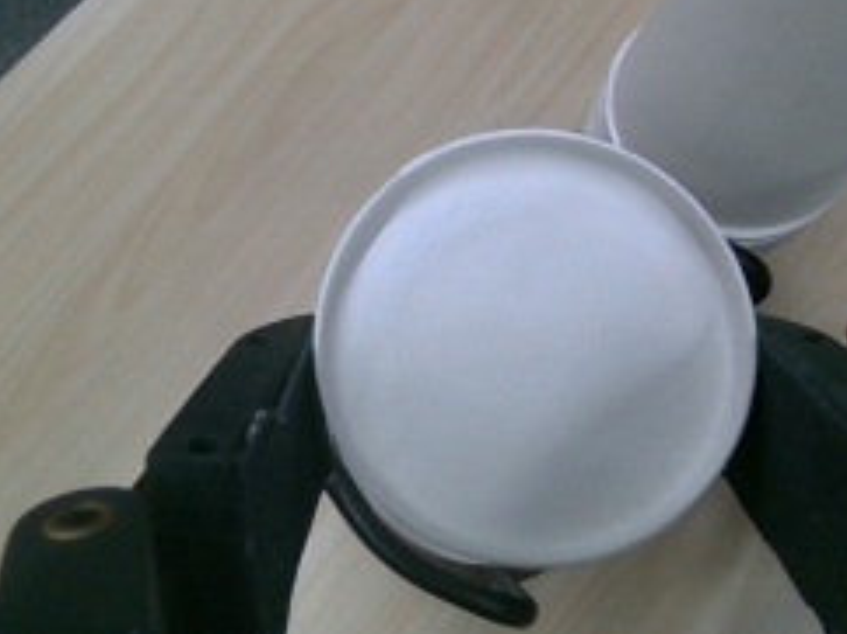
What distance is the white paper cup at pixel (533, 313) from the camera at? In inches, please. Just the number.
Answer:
3.6
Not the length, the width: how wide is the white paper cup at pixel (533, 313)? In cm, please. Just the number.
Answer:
5.2
